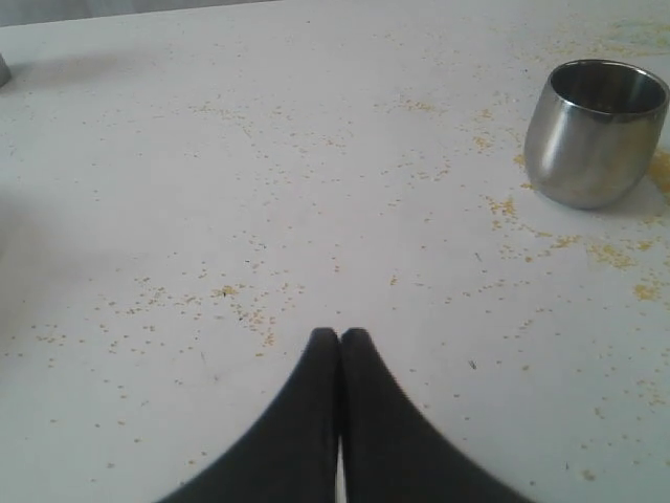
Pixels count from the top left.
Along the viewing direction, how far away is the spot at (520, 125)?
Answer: Close to 41.9 cm.
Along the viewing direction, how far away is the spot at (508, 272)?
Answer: Close to 30.5 cm.
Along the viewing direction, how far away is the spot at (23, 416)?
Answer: Close to 25.5 cm.
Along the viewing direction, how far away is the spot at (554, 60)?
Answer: Close to 49.3 cm.
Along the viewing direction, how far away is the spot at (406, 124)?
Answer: Close to 43.1 cm.
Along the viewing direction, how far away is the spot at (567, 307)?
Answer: Close to 28.5 cm.
